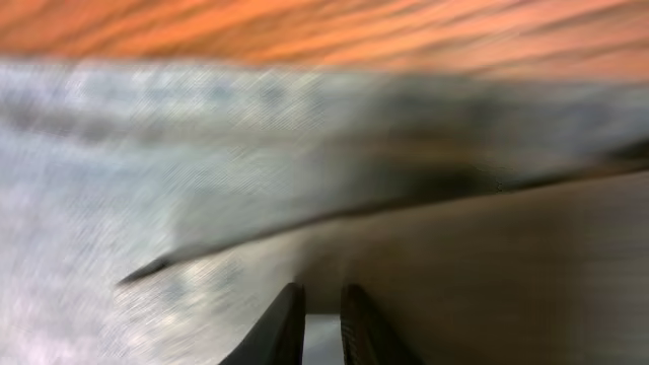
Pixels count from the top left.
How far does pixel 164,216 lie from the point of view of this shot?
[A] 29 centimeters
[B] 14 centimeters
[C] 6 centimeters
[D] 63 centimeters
[B]

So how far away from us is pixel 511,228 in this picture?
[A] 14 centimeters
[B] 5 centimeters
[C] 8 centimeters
[C]

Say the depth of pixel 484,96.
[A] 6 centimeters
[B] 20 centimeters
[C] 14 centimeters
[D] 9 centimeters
[D]

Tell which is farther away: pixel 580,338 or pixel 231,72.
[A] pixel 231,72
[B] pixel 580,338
[A]

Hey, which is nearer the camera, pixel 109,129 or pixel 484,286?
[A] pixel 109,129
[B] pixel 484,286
[B]

